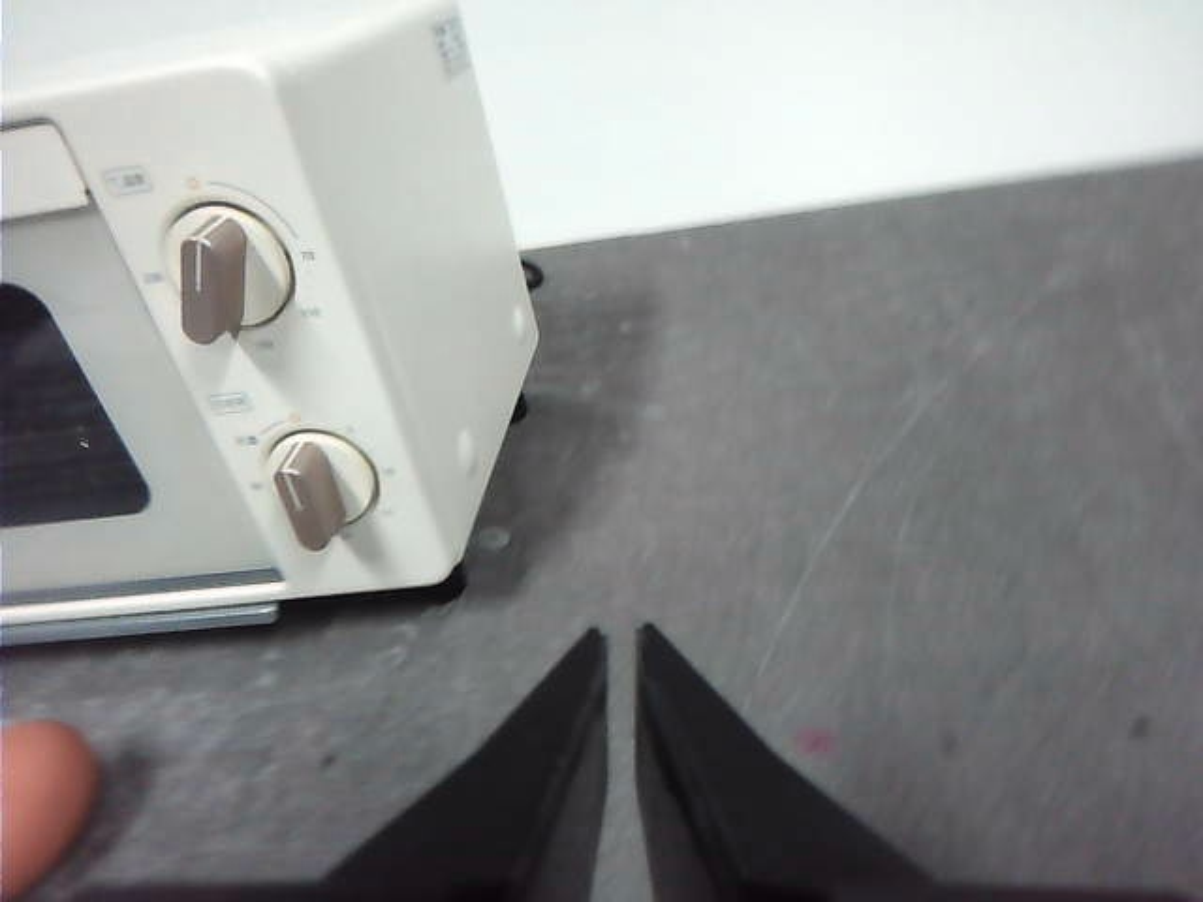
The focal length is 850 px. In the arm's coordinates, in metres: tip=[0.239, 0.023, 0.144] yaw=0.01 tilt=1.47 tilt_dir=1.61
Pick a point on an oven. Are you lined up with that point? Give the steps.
Oven: pixel (282, 320)
Spot straight below the gripper: below the picture
Gap right in the picture ≈ -0.098 m
Gap up in the picture ≈ 0.146 m
Picture right, in the arm's axes = (cos(yaw), sin(yaw)) = (cos(0.01), sin(0.01)) = (1.000, 0.010)
Picture up, in the arm's axes = (-sin(yaw), cos(yaw)) = (-0.010, 1.000)
Move = gap right · picture right + gap up · picture up = -0.098 · (1.000, 0.010) + 0.146 · (-0.010, 1.000) = (-0.099, 0.145) m
Goal = tip + move = (0.239, 0.023) + (-0.099, 0.145) = (0.140, 0.168) m
Length of the move = √((-0.099)² + 0.145²) = 0.176 m
Lined up (within 0.02 m)? 0.176 ≥ 0.02, so no
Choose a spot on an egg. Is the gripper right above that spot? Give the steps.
Egg: pixel (44, 797)
Spot straight below the gripper: below the picture
Gap right in the picture ≈ -0.197 m
Gap up in the picture ≈ 0.082 m
Picture right, in the arm's axes = (cos(yaw), sin(yaw)) = (cos(0.01), sin(0.01)) = (1.000, 0.010)
Picture up, in the arm's axes = (-sin(yaw), cos(yaw)) = (-0.010, 1.000)
Move = gap right · picture right + gap up · picture up = -0.197 · (1.000, 0.010) + 0.082 · (-0.010, 1.000) = (-0.198, 0.080) m
Goal = tip + move = (0.239, 0.023) + (-0.198, 0.080) = (0.041, 0.103) m
Length of the move = √((-0.198)² + 0.080²) = 0.214 m
Lined up (within 0.02 m)? 0.214 ≥ 0.02, so no
